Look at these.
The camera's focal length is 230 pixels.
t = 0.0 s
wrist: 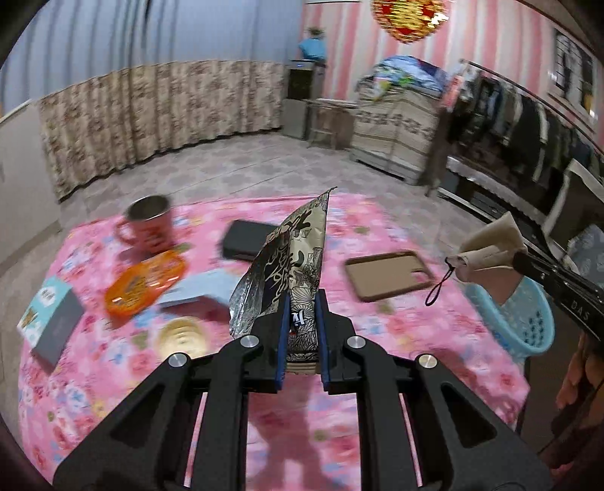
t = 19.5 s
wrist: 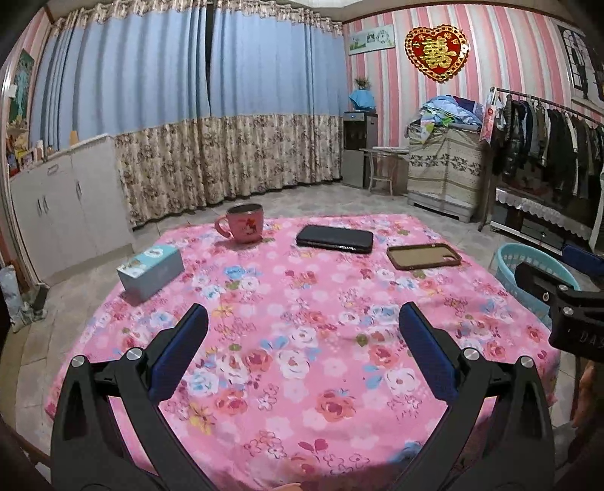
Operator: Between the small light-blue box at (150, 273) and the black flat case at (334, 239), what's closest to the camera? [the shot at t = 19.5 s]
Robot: the small light-blue box
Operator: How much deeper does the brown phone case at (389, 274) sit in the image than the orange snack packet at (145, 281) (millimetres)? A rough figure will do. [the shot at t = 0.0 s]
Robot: about 80 mm
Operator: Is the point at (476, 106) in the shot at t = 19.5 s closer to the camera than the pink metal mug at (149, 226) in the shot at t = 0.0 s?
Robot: no
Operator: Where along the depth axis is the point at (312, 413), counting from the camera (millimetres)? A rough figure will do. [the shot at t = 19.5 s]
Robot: about 165 mm
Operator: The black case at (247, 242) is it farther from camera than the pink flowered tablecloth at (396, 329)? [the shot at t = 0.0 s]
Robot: yes
